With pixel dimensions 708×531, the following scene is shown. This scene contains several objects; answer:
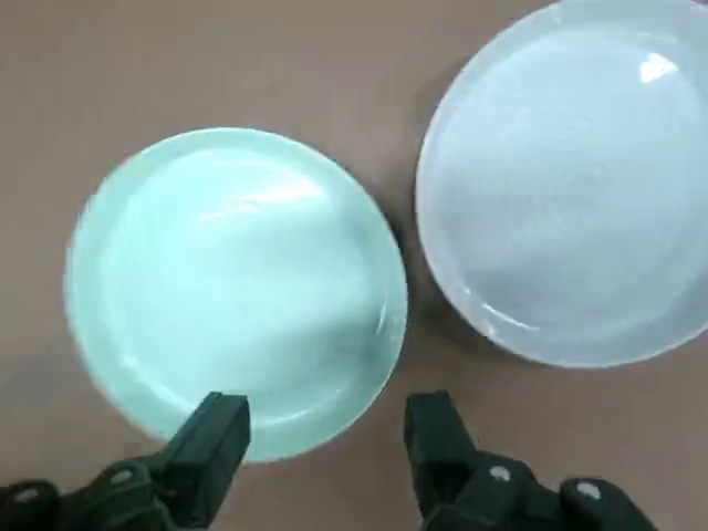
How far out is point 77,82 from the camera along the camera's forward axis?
0.764 feet

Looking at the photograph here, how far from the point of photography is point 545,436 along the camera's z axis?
26.0cm

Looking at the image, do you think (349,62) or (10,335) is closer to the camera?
(349,62)

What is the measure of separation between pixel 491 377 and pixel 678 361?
109 mm

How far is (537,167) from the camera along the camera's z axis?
230mm

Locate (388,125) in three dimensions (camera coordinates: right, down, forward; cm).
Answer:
(1.7, -7.8, 23.1)

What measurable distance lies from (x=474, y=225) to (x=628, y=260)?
0.090 m

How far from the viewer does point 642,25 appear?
0.211m

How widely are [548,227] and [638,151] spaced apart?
0.061 m

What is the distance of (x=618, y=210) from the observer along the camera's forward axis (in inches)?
9.16

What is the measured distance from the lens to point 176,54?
22.8 cm

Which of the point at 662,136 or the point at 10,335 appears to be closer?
the point at 662,136

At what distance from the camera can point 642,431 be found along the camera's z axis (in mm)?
257

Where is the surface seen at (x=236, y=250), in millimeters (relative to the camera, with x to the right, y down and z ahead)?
(-69, -11, 245)

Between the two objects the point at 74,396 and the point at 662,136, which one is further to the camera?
the point at 74,396

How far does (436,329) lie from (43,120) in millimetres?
251

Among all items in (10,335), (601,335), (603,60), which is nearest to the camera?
(603,60)

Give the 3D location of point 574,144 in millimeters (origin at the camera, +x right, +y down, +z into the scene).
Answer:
(116, -67, 227)

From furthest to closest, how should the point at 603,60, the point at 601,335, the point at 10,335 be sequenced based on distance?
1. the point at 10,335
2. the point at 601,335
3. the point at 603,60

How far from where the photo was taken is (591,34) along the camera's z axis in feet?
0.704

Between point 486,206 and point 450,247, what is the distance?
29 millimetres

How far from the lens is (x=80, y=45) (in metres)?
0.229

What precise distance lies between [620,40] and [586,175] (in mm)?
68
